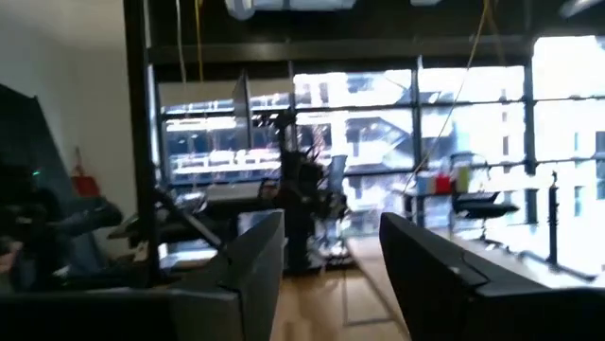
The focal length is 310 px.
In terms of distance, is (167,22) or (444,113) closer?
(167,22)

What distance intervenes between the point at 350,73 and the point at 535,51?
2.343 m

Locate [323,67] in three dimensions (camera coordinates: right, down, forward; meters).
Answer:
(0.190, -1.238, 3.706)

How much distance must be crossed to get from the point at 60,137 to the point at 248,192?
9.716 ft

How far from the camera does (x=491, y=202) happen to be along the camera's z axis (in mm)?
3061

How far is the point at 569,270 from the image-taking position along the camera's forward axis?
8.343 feet

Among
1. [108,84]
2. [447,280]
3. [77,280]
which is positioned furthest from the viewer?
[108,84]

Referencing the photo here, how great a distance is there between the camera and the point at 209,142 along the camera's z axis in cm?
358.0

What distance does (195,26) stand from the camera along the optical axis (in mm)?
3495

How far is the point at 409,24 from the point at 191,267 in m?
3.776

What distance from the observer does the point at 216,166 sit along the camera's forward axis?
3566 mm

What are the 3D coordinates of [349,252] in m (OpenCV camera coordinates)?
(0.064, 0.127, 0.472)

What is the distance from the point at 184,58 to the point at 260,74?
883mm

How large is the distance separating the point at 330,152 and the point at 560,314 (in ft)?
12.362

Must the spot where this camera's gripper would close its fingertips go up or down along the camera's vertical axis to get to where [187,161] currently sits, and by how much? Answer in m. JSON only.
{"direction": "up", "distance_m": 0.118}

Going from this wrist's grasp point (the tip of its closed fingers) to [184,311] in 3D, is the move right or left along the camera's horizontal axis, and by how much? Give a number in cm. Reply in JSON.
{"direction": "left", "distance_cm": 2.5}

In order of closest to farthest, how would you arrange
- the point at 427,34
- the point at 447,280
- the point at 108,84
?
the point at 447,280 < the point at 108,84 < the point at 427,34

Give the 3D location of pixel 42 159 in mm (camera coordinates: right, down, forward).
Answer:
(-2317, -90, 2629)

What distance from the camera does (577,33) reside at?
368.7 cm

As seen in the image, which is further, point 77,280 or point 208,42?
point 208,42

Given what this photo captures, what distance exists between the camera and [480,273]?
0.208 feet

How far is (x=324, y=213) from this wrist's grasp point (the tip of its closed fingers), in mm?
529

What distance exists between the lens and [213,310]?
44 mm

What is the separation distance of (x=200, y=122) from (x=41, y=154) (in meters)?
1.483

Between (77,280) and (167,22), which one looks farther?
(167,22)

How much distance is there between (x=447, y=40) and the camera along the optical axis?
144.47 inches

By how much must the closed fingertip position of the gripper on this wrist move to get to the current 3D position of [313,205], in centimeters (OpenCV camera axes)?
(0.0, 5.3, 52.2)
